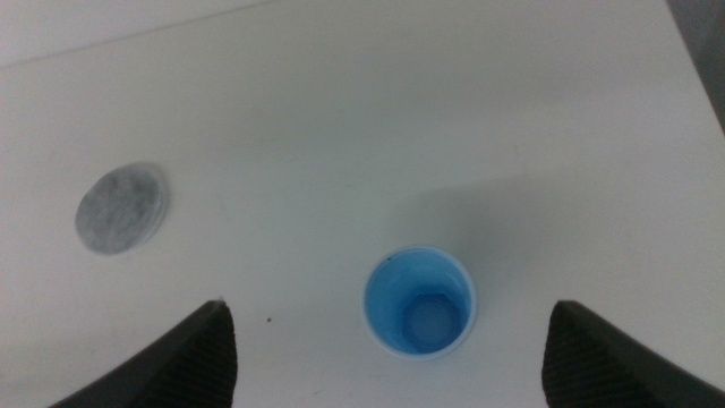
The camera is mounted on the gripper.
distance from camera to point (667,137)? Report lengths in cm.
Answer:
roughly 39.6 centimetres
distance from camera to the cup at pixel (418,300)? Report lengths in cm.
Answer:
roughly 37.4 centimetres
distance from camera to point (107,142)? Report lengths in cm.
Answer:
roughly 53.8 centimetres
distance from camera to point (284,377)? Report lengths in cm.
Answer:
roughly 38.6 centimetres
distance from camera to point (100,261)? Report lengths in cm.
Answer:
roughly 47.1 centimetres
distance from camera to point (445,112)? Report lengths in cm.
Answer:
roughly 45.4 centimetres
